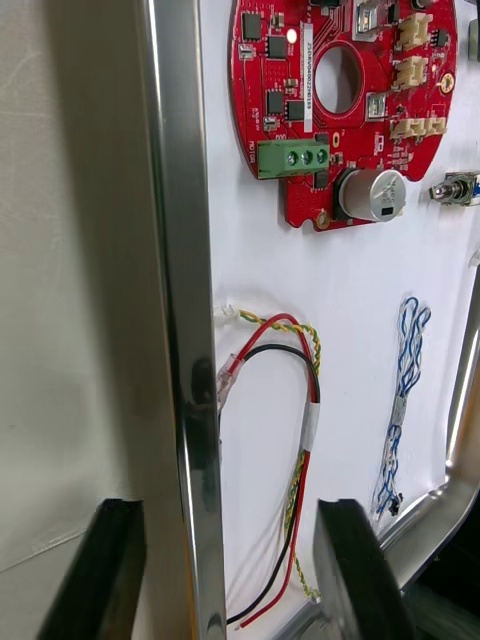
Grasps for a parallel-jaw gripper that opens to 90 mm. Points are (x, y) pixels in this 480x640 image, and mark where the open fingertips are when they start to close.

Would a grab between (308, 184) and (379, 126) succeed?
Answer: No

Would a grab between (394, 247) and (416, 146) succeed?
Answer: No

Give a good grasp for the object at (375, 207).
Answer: [[347, 247], [367, 135]]

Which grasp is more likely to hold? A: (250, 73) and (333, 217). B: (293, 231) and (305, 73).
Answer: B

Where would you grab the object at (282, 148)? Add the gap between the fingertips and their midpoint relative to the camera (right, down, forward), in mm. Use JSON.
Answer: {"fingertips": [[291, 99], [291, 210]], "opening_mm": 34, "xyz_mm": [20, -53, 128]}

